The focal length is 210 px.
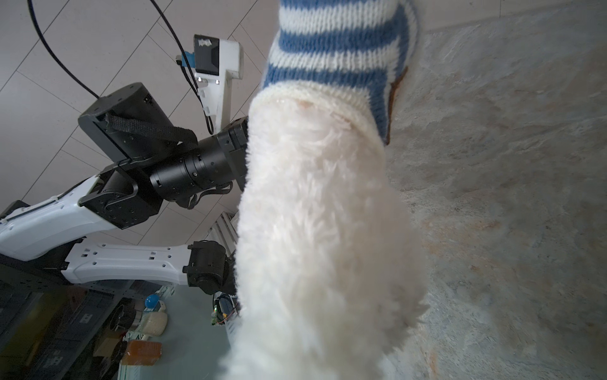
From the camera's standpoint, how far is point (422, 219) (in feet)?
1.127

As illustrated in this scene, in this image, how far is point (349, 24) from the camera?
0.308ft

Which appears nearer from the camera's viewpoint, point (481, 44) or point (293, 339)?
point (293, 339)

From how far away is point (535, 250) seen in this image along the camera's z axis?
0.821 feet

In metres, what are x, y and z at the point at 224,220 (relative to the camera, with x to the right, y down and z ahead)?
(-0.238, 0.052, 0.749)

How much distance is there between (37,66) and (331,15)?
0.701m

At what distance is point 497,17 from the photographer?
438 mm

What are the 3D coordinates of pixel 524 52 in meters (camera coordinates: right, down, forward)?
(0.400, -0.246, 0.368)

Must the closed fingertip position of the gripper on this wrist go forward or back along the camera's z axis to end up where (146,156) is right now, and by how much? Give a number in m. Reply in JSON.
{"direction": "forward", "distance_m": 0.137}

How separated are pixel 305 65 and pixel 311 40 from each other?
0.010m

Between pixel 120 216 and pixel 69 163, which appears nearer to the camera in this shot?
pixel 120 216

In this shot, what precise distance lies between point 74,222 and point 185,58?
235mm

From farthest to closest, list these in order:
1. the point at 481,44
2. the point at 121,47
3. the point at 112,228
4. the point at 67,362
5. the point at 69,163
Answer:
the point at 67,362 > the point at 69,163 > the point at 121,47 > the point at 481,44 > the point at 112,228

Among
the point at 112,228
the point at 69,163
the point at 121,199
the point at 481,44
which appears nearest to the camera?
the point at 121,199

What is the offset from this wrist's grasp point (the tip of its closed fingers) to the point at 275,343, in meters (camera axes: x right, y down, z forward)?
(-0.005, -0.002, -0.014)

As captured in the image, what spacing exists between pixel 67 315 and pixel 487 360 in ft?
8.827

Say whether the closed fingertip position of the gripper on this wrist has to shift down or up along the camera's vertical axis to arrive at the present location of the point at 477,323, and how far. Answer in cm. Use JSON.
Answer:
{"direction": "down", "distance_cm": 8.0}

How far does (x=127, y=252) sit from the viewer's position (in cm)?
39.2

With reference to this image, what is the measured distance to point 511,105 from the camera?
0.341 m

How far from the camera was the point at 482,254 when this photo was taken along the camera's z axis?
0.278m

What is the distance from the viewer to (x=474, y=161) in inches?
13.20

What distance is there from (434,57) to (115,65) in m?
0.754

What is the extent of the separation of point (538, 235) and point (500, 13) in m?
0.472

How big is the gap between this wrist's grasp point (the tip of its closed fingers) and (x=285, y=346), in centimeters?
2.3

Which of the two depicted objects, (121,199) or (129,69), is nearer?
(121,199)

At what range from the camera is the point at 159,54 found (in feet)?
1.780

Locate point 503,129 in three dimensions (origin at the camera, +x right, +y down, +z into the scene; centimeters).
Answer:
(32.8, -10.9, 33.2)
